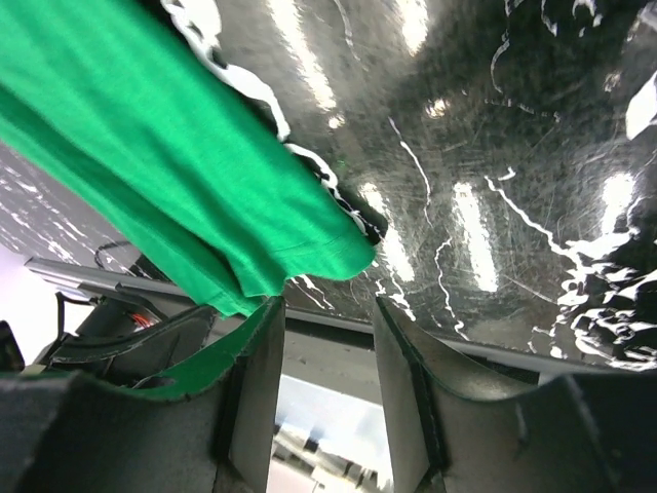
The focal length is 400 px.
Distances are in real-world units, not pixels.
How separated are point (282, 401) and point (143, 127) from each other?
0.526 metres

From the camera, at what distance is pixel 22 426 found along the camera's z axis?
0.103ft

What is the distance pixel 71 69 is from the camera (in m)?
0.182

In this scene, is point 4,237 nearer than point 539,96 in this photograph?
No

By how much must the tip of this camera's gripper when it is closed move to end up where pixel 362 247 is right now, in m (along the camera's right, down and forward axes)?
(0.016, -0.021, 0.046)

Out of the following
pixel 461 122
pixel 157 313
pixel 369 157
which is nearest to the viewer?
pixel 461 122

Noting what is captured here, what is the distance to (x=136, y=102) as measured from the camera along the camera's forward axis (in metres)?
0.184

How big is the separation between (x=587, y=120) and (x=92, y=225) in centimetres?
39.6

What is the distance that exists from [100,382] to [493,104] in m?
0.120

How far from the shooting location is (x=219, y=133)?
174mm

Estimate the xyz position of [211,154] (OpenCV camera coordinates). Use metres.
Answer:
(-0.056, -0.045, 0.187)

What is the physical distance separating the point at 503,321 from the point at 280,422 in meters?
0.729

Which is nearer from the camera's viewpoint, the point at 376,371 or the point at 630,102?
the point at 630,102

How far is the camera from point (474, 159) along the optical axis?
136 millimetres

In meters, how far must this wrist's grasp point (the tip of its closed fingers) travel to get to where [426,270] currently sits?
0.069

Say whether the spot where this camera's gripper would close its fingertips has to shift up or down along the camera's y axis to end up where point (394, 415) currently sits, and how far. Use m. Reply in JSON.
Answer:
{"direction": "down", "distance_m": 0.023}

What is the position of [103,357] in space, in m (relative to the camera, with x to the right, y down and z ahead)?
(-0.169, 0.079, 0.294)

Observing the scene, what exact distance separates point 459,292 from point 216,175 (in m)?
0.134

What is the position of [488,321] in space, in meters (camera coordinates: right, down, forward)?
(0.081, 0.037, 0.209)

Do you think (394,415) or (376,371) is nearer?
(394,415)

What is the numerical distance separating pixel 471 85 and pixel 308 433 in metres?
0.796

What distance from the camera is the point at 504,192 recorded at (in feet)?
0.462

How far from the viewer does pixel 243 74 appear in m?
0.151

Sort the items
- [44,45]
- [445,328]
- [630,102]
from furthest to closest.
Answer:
[445,328] > [44,45] > [630,102]

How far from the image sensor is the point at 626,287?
0.149m

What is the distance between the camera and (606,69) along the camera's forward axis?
0.098 m

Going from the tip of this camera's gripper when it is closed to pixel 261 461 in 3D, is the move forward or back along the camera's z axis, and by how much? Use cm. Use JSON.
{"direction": "back", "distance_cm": 4.7}
